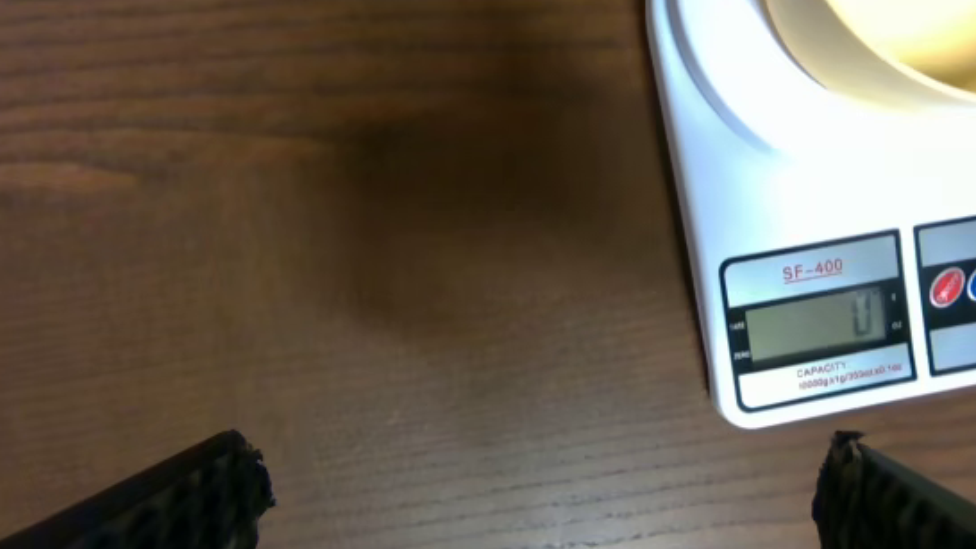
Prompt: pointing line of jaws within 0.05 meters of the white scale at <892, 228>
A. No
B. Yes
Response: A

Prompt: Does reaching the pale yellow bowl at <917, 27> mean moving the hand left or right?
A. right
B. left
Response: A

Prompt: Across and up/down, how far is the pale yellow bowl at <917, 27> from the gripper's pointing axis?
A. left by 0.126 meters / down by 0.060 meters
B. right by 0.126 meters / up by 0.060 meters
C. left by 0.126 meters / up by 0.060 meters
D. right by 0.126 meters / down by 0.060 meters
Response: B

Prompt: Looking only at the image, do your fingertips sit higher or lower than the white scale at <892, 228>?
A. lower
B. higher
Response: A

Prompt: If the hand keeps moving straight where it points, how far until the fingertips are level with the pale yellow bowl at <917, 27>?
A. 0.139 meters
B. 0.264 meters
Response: A

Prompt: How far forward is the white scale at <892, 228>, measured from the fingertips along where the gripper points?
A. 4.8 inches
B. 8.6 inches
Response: A

